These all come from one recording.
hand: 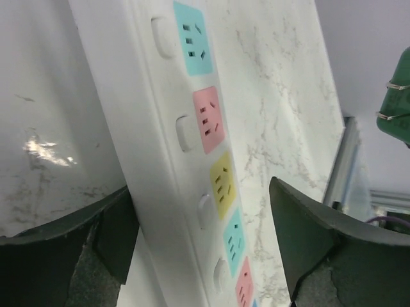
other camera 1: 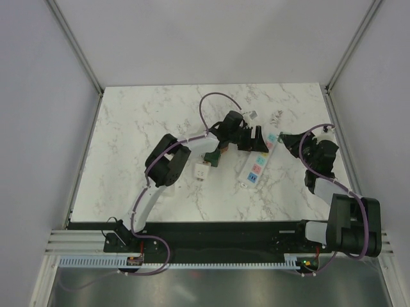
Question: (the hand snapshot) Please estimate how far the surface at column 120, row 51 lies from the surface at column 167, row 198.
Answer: 64 mm

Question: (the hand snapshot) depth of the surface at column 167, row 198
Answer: 113 mm

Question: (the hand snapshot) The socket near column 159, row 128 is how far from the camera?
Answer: 103 mm

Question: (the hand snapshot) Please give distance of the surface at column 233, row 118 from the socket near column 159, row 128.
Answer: 128 mm

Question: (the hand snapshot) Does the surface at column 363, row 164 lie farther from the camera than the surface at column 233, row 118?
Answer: yes

